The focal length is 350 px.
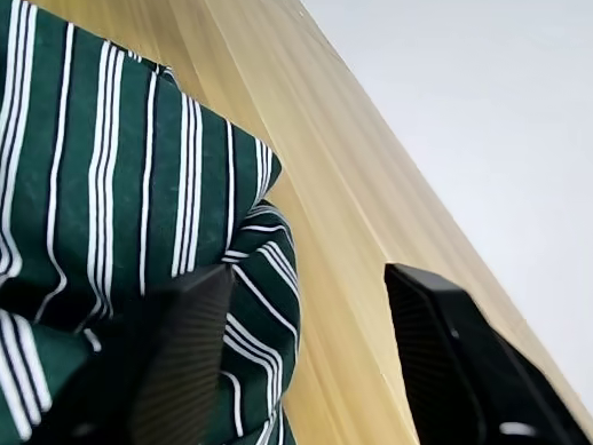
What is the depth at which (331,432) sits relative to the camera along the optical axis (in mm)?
194

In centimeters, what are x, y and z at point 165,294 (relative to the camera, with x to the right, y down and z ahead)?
(-2.8, 1.5, 7.2)

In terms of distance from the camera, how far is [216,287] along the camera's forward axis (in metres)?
0.089

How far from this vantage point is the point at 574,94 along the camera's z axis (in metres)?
0.645

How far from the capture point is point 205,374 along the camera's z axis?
0.081 m

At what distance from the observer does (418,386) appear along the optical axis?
7.5 centimetres

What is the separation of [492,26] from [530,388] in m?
0.827

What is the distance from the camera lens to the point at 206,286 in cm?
8.2

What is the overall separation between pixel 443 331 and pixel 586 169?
0.732m

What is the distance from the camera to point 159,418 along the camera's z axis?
5.8 centimetres

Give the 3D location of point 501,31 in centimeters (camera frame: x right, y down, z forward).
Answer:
(38.2, -35.5, 69.9)

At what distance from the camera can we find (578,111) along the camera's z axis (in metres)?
0.639

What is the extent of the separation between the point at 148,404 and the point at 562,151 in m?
0.783

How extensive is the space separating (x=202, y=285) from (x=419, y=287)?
49 millimetres

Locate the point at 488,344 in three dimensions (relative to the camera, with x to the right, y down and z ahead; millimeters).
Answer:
(34, 22, 62)

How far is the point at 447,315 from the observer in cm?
6.8

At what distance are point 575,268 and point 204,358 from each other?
2.384 feet
